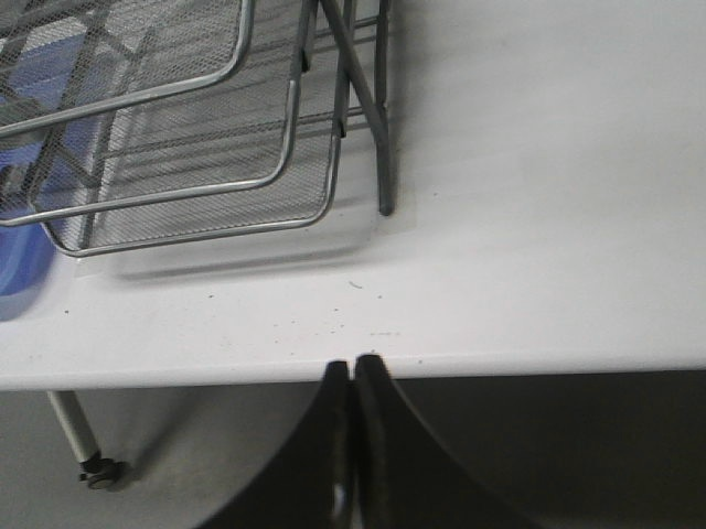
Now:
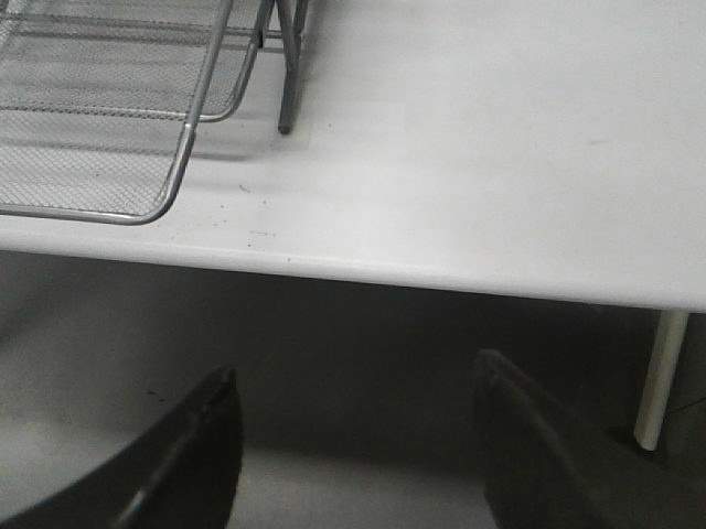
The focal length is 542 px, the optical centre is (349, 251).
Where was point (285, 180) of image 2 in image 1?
[397, 267]
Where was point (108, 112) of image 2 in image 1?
[209, 236]
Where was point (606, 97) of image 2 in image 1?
out of view
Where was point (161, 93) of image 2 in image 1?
[257, 198]
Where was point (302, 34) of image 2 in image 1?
[386, 103]
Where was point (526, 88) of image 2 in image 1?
[665, 99]
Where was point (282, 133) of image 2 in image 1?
[385, 215]
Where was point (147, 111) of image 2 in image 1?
[245, 228]
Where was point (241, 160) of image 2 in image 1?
[347, 253]
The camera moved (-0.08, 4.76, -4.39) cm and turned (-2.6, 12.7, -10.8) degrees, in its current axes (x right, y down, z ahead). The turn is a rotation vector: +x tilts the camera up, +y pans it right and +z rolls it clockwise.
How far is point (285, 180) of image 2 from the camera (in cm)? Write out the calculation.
Same point in image 1: (397, 267)
Lens distortion: small
Corrected for the turn = (397, 267) rotated by (2.6, -12.7, 10.8) degrees = (275, 240)
Shift in y = 240 - 180 = 60 px
Pixels from centre = 240 - 251 = -11 px
Depth = (focal length * move down - pixels from centre * move ahead) / shift = (542 * 4.76 - (-11) * (-4.39)) / 60 = (2579.92 - 48.29) / 60 = 2531.63 / 60 = 42.2 cm
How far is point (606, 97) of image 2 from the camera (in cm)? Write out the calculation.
Same point in image 1: out of view, so can't triangulate
Depth by eye ~ 44.2 cm
